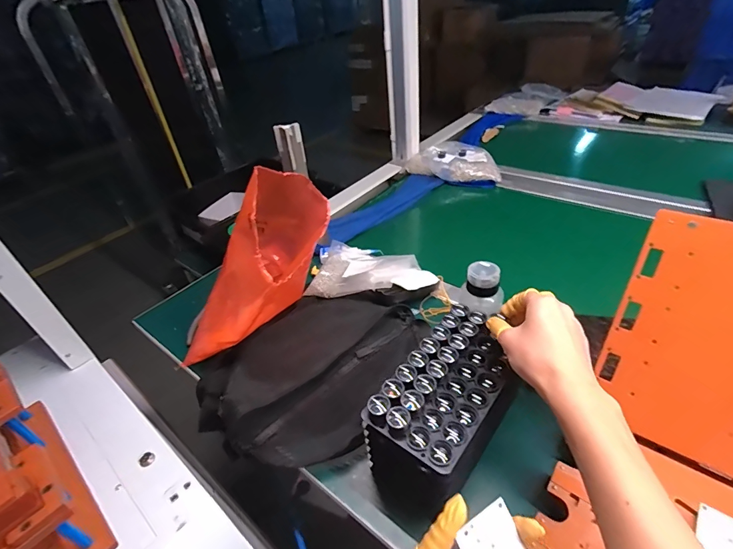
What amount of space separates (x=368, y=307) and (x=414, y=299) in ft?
0.28

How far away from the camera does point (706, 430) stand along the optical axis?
375 mm

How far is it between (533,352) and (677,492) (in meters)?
0.20

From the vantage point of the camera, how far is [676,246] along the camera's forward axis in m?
0.40

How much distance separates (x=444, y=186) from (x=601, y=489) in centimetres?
83.4

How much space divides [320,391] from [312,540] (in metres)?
0.78

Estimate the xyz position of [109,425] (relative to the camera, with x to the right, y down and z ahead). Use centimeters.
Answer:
(-37.6, 22.1, 56.2)

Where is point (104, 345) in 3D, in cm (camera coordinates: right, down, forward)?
(-74.5, 20.2, 109.4)

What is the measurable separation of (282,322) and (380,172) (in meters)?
0.65

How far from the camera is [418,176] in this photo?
102.7 centimetres

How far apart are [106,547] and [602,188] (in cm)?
111.8

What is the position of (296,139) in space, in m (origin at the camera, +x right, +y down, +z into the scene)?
(-0.127, -0.246, 0.699)

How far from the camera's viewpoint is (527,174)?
3.296 feet

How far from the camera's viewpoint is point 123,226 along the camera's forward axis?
237.5cm

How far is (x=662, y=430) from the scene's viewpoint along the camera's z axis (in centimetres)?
39.2

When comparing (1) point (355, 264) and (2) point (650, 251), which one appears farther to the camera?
(1) point (355, 264)

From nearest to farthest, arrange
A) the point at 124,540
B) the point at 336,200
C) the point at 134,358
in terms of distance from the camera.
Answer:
the point at 124,540, the point at 336,200, the point at 134,358

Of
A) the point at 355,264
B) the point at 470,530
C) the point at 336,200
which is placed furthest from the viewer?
the point at 336,200

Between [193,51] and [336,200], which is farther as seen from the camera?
[193,51]

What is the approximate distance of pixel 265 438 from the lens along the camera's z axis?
481mm

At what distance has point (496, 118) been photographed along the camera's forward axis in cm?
131.3

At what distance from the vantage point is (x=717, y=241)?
380 millimetres

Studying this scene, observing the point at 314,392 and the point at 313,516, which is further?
the point at 313,516
